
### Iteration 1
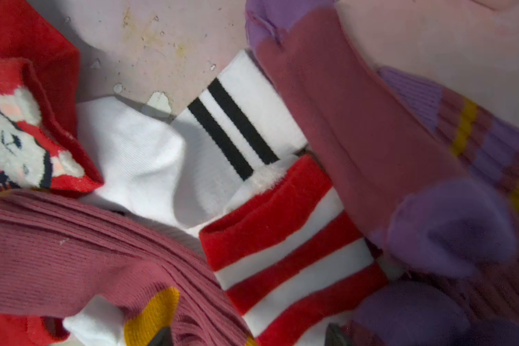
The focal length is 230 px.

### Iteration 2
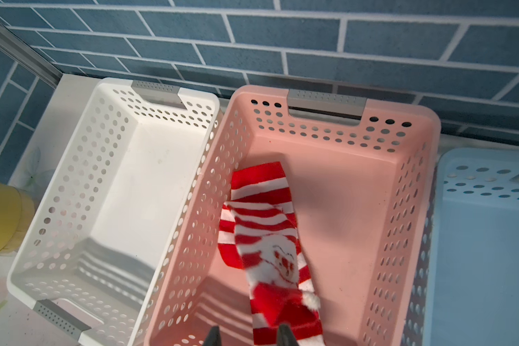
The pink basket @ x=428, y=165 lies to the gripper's right.

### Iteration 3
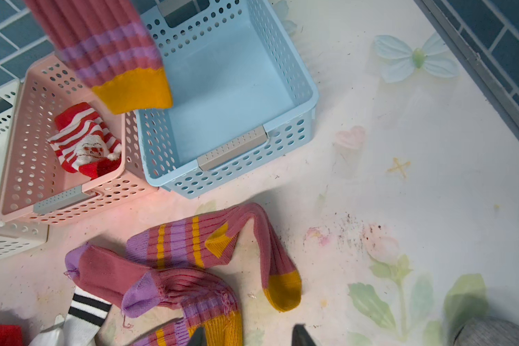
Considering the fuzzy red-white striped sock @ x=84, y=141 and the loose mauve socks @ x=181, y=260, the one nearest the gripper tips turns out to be the loose mauve socks.
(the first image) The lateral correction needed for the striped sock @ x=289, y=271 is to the right.

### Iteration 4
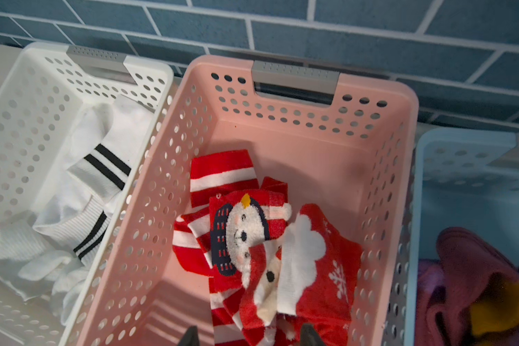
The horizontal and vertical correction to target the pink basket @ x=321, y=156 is 93 mm right and 9 mm up.

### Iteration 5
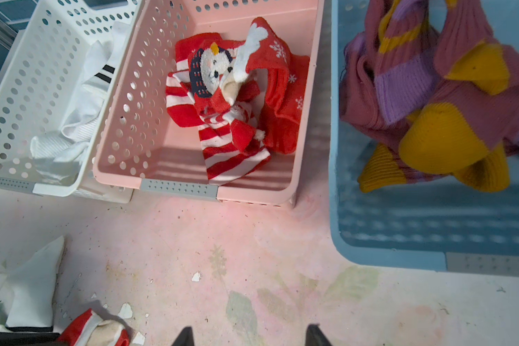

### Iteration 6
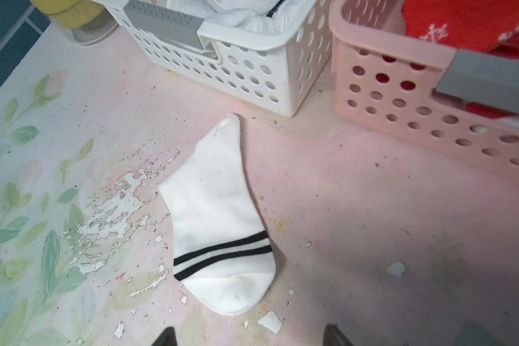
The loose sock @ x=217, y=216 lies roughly 118 mm from the fingertips.
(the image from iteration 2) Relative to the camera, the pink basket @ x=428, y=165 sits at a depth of 213 mm.
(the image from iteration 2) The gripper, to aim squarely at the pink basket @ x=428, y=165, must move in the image up.
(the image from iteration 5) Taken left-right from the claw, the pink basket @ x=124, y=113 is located 138 mm left.
